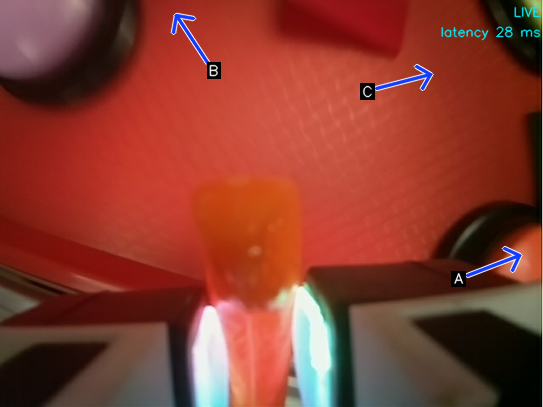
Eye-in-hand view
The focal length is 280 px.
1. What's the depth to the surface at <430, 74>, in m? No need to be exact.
0.13 m
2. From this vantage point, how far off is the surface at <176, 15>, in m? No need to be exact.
0.13 m
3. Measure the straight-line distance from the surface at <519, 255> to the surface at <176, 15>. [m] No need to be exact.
0.20 m
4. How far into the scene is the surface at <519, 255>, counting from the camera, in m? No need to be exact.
0.12 m
